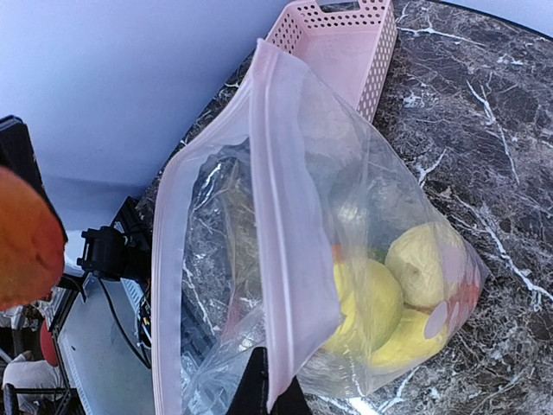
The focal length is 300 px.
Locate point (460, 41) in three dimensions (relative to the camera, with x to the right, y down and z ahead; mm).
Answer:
(309, -270, 356)

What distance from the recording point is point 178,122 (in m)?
0.65

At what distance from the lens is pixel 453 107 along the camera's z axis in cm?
33.9

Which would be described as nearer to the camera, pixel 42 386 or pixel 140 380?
pixel 140 380

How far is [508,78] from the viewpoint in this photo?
0.30 metres

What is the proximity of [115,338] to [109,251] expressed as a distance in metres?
0.24

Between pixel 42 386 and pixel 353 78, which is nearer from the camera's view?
pixel 353 78

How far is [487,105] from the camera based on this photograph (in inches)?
12.26

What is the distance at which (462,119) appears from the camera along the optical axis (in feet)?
1.07

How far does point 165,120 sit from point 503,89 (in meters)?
0.65

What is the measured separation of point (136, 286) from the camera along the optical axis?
551 mm

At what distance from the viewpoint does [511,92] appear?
0.29 meters

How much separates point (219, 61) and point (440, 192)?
549 mm

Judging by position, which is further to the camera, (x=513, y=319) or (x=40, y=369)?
(x=40, y=369)

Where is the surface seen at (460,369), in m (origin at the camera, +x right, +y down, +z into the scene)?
(0.209, 0.176, 0.243)

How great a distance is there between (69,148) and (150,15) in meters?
0.32

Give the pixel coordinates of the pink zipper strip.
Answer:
[289,260]

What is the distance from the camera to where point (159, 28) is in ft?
1.64
